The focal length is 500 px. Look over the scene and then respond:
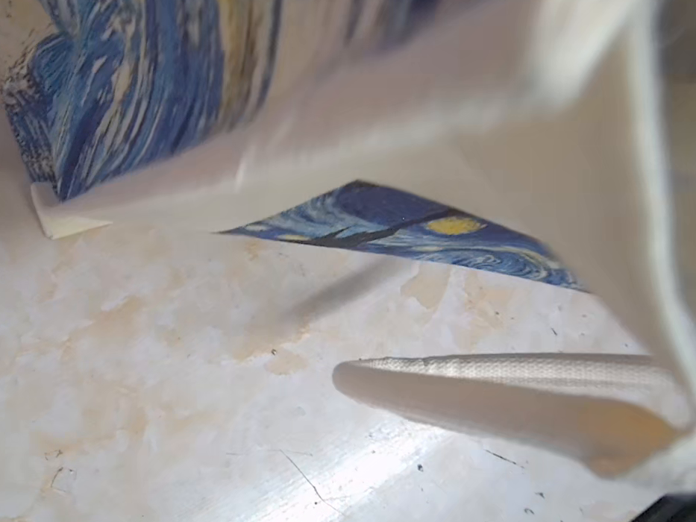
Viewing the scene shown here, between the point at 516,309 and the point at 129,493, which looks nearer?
the point at 129,493

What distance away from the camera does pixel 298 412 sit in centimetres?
30.8

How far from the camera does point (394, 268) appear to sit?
34.9 centimetres

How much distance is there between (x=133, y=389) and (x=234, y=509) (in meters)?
0.09

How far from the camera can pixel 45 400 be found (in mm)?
245

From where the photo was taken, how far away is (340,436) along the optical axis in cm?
31.8

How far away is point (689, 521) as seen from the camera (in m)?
0.43

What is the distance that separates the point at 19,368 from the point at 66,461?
0.06m

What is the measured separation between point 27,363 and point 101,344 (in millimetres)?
42

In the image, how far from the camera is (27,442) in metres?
0.24

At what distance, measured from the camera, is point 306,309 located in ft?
1.05

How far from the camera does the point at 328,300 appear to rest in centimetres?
32.7

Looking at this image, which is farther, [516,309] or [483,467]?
[516,309]

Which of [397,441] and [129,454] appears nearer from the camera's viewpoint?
[129,454]

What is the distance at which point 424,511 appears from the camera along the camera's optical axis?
1.104 ft

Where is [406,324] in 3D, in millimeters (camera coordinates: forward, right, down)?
(348, 35, 40)

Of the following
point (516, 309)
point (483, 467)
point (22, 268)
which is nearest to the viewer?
point (22, 268)

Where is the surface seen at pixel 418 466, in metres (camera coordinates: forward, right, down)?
(0.339, 0.044, 0.127)

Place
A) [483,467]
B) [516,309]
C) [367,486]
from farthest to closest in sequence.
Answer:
[516,309] > [483,467] > [367,486]

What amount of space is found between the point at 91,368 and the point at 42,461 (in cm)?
5.5

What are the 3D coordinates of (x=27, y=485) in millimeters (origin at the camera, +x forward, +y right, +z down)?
(234, -175, 115)

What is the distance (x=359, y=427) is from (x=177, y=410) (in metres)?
0.12
